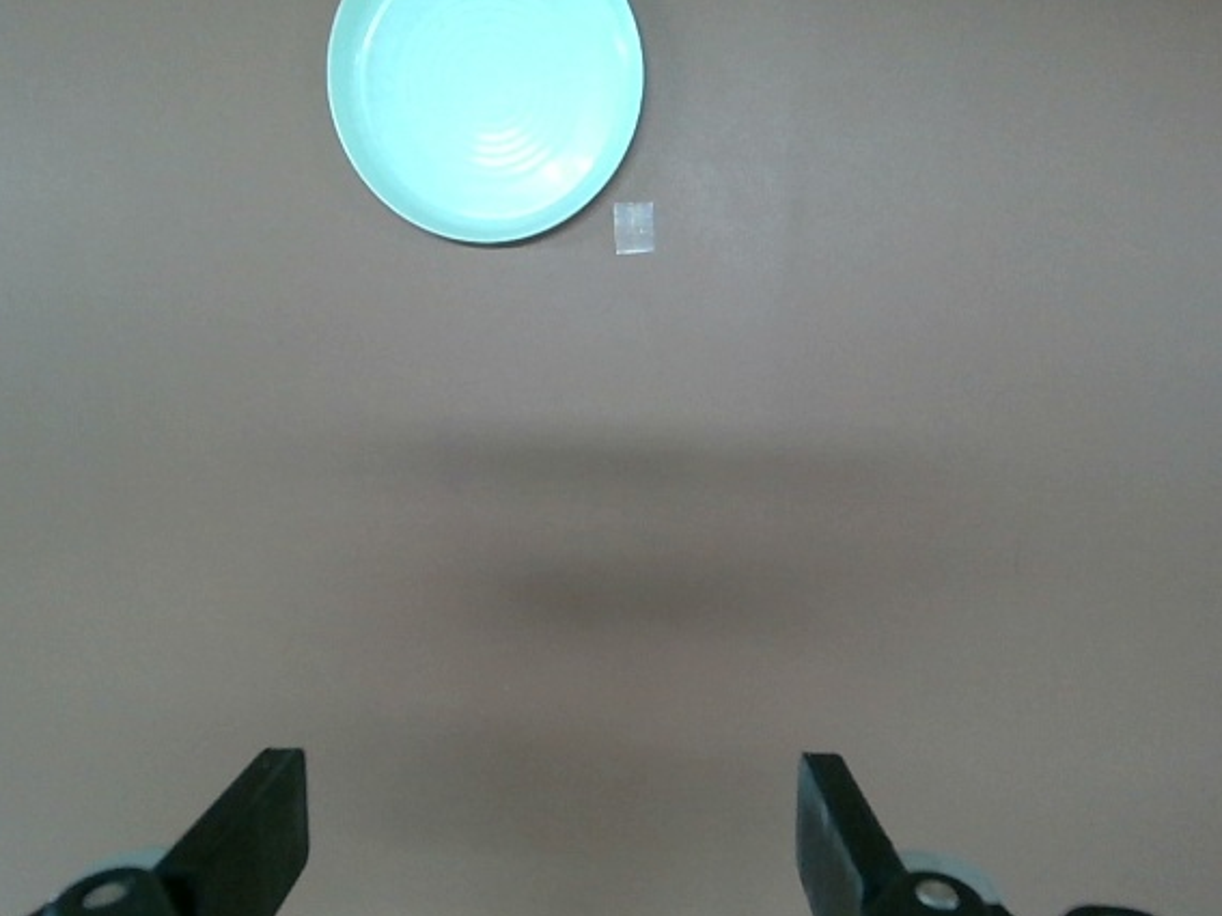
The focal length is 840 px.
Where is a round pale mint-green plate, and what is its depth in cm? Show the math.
Pixel: (483, 46)
Edges: (328, 86), (643, 86)
Span in pixels = 643 − 328 = 315 px
Real span ≈ 18.5 cm
Depth = focal length × real span / span in pixels = 840 × 18.5 / 315 = 49.3 cm
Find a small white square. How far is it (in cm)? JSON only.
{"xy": [632, 214], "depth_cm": 50.3}
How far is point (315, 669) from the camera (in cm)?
57.3
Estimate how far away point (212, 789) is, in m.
0.597
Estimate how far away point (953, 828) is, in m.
0.566
